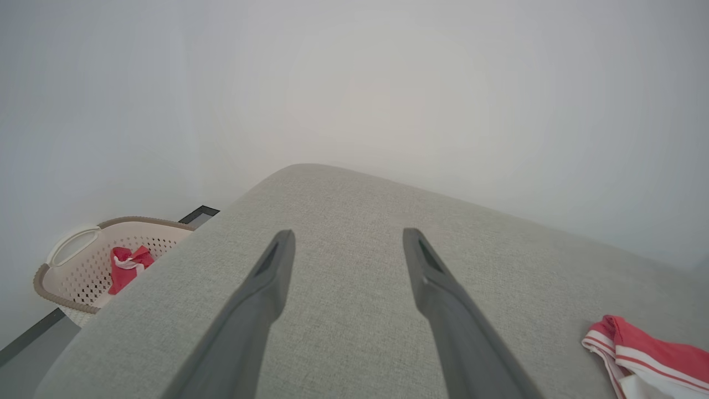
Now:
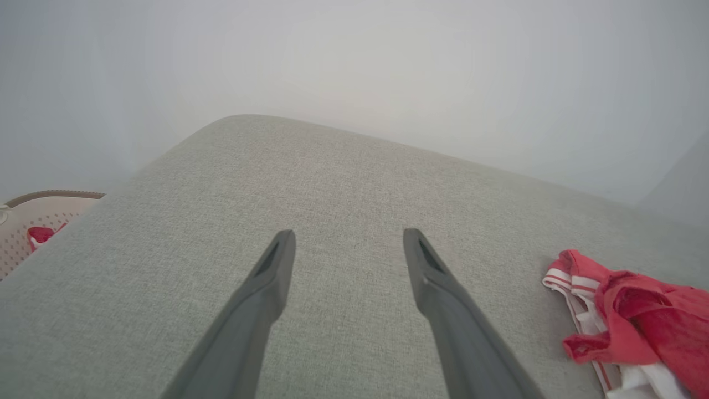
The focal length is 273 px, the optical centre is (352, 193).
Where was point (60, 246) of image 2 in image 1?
[169, 274]
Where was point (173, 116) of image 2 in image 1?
[240, 157]
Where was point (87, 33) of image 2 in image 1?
[180, 88]
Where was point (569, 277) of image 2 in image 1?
[612, 344]
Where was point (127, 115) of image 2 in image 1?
[202, 155]
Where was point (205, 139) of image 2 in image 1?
[276, 186]
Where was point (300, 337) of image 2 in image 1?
[364, 374]
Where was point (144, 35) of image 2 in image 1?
[227, 92]
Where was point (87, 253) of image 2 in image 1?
[192, 282]
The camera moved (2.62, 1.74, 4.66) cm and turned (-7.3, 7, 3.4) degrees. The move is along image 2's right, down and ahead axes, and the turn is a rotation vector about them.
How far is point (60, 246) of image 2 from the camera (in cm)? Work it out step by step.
In image 1: (169, 274)
Lens distortion: too large to triangulate
Depth by eye ≈ 21.4 cm
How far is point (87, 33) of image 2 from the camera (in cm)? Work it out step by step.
In image 1: (180, 88)
Lens distortion: too large to triangulate
Depth by eye ≈ 52.3 cm
